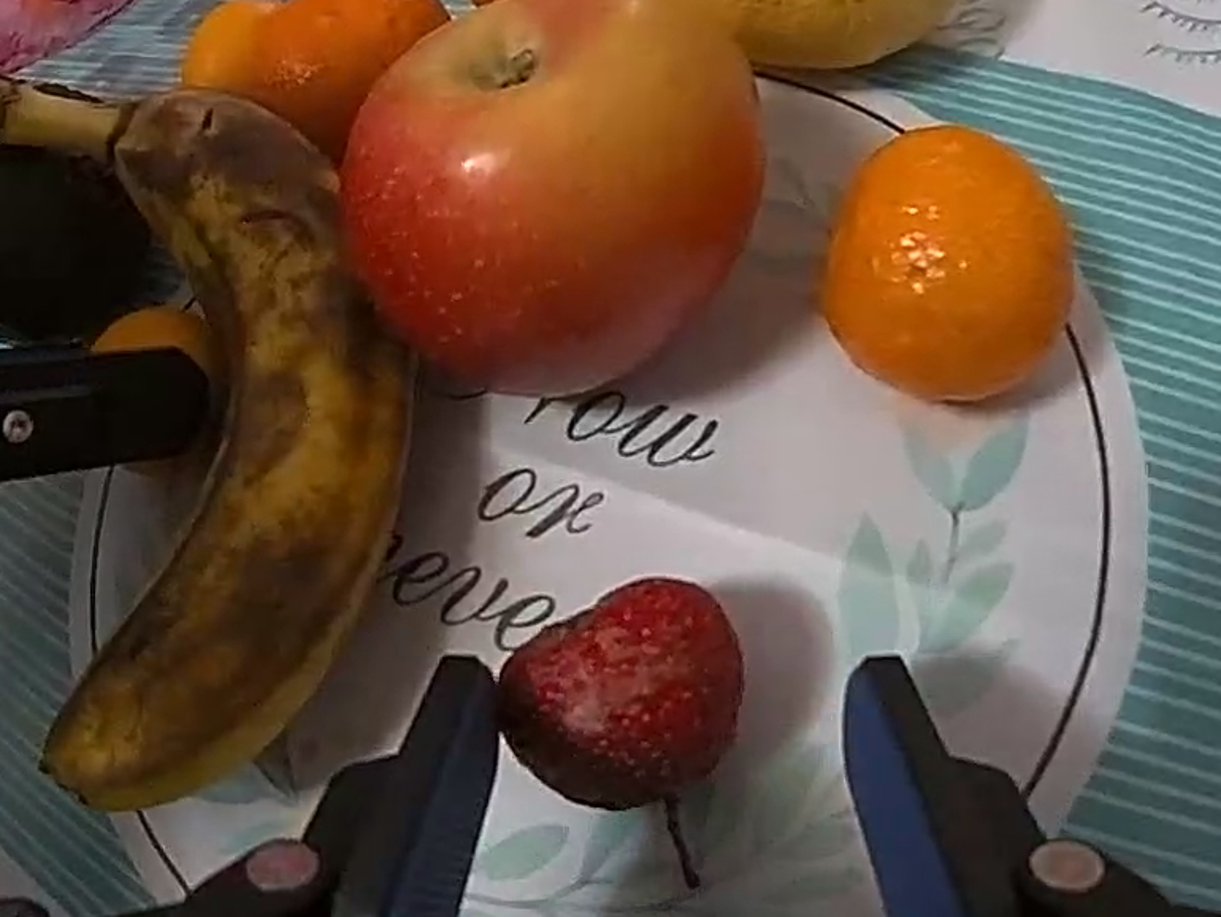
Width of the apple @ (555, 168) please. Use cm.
6.4
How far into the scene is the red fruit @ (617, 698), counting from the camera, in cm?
11.3
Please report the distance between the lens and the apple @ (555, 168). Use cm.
12.1
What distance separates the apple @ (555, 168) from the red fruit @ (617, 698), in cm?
6.7
